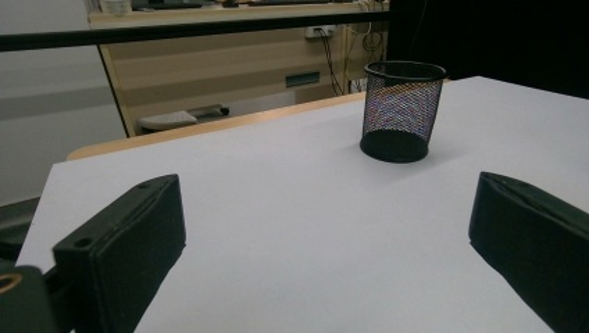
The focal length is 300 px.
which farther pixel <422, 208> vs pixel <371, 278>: Pixel <422, 208>
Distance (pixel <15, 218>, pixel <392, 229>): 63.0 inches
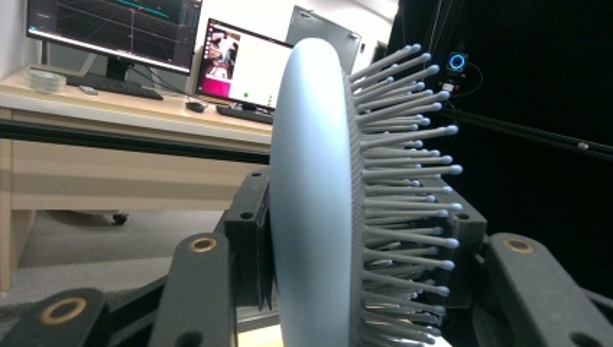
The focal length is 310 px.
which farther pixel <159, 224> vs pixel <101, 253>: Pixel <159, 224>
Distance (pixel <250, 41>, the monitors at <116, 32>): 22.8 inches
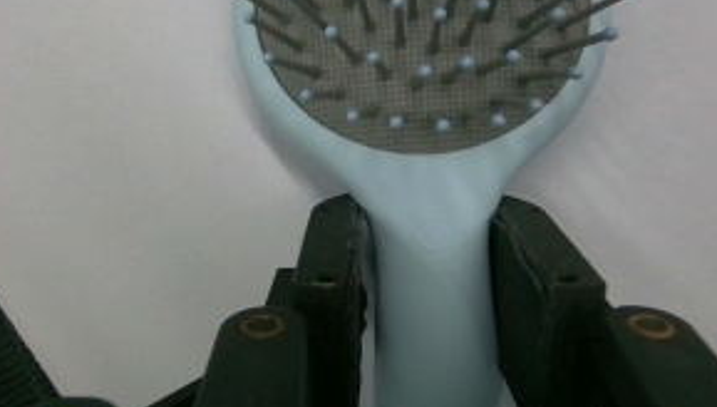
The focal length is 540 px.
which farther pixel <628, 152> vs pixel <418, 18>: Pixel <628, 152>
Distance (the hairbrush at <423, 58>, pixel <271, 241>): 2.7 inches
